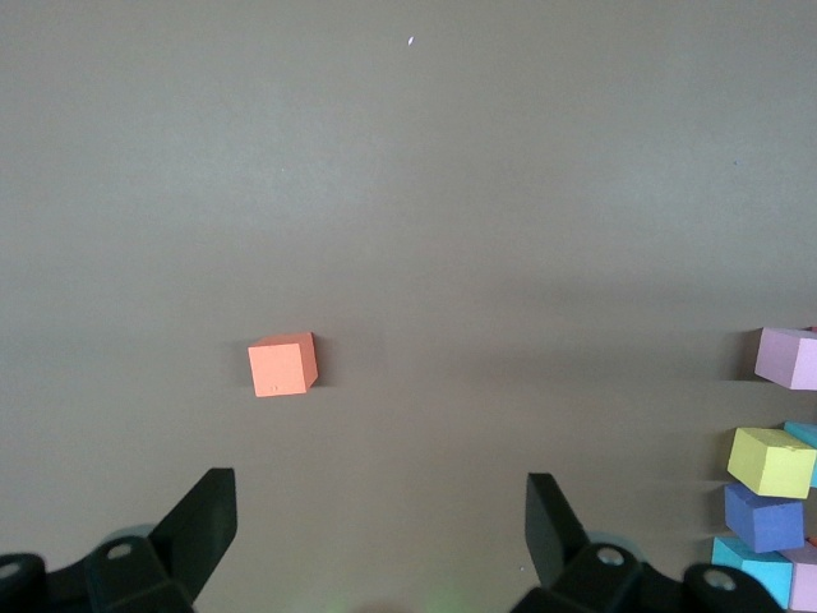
Q: Distance the end effector must still advance to draw even with the orange block @ (282, 360)? [cm] Round it. Answer in a sentence.
A: The fingertips would draw even with the orange block @ (282, 360) after a forward move of 40 centimeters.
Q: Give the horizontal offset in the image from the fingertips to the orange block @ (282, 360). [cm] Round it. Answer in a sentence.
A: Measured sideways from the fingers, the position of the orange block @ (282, 360) is 14 centimeters left.
